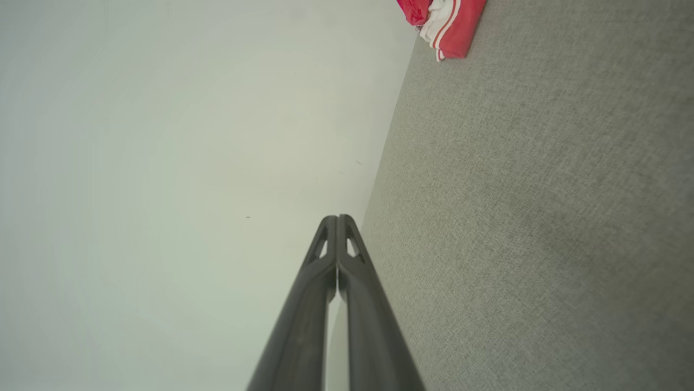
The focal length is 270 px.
**Question:** Looking at this photo, what's the depth of pixel (466, 341) (metres)? Leave out the unit.
**Answer:** 0.19

**Question:** Pixel (466, 341) from the garment at (449, 25), distance (metres)? Leave out the unit.
**Answer:** 0.27

**Question:** Order the garment at (449, 25) and pixel (574, 313) by distance to the camera: which is closest?
**Answer:** pixel (574, 313)

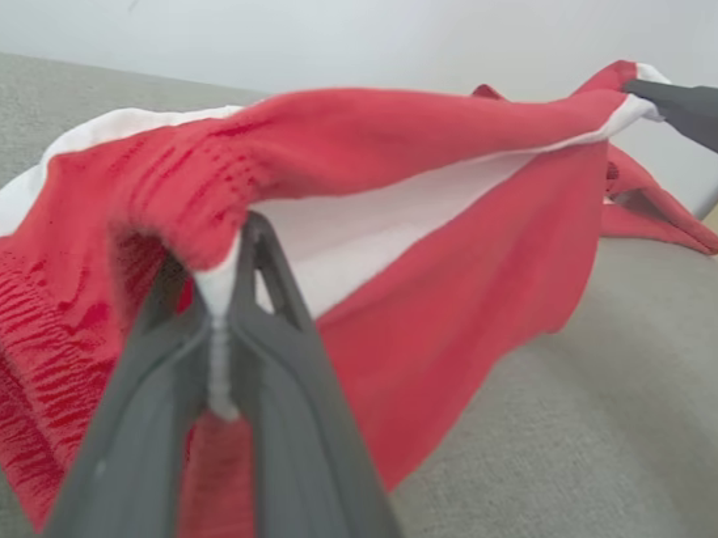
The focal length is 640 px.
**Question:** Looking at this photo, what's the depth of pixel (94, 45) (metres)? Leave out the unit.
**Answer:** 0.54

**Question:** Pixel (94, 45) from pixel (389, 234), distance (metres)? Leave out the unit.
**Answer:** 0.49

**Question:** Order pixel (147, 42) and pixel (28, 125) by distance to the camera: which is closest?
**Answer:** pixel (28, 125)

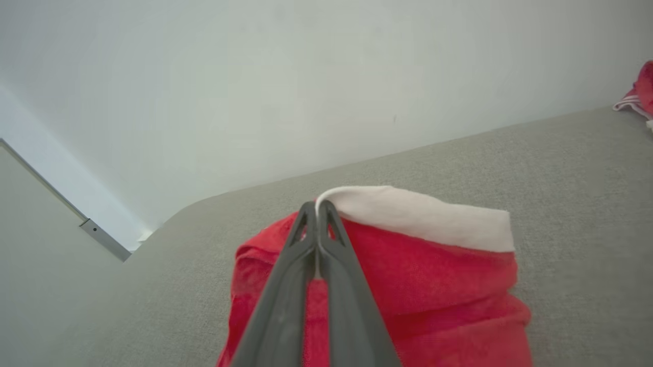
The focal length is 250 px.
**Question:** Looking at this photo, what's the depth of pixel (61, 193) (metres)? Leave out the unit.
**Answer:** 0.87

**Question:** Pixel (509, 165) from pixel (520, 78), distance (metres)? Leave out the unit.
**Answer:** 0.26

